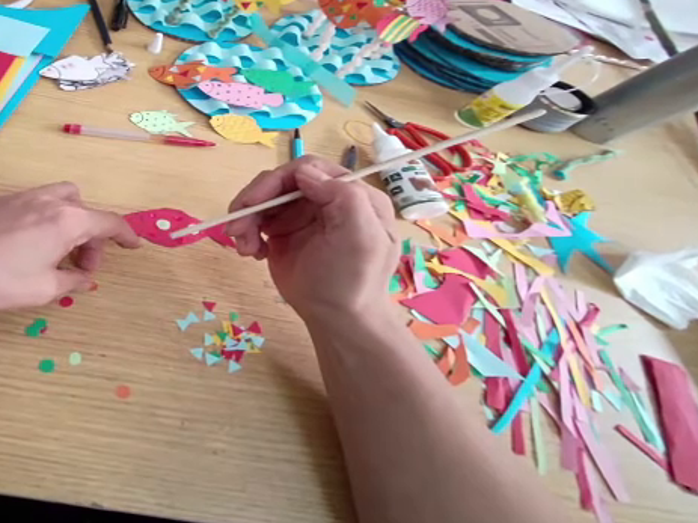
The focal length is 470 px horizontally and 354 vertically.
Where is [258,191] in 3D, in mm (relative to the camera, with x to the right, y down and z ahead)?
(-40, -45, 247)

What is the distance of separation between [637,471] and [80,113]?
1.551ft

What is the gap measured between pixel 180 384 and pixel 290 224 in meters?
0.138

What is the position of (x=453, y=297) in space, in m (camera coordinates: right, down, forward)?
(0.065, 0.030, 0.424)

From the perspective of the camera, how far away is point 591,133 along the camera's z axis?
638mm

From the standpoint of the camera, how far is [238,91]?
38.9 cm

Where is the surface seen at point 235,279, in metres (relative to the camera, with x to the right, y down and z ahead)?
(-0.071, 0.019, 0.334)

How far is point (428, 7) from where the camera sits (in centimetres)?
49.5

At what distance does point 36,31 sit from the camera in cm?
30.6

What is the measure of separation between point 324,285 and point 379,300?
0.028 meters

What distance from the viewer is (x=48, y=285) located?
0.667 feet

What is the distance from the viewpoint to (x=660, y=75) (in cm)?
58.3

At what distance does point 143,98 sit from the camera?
13.88 inches

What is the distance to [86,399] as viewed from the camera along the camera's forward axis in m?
0.255

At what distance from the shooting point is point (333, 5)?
42.8 centimetres
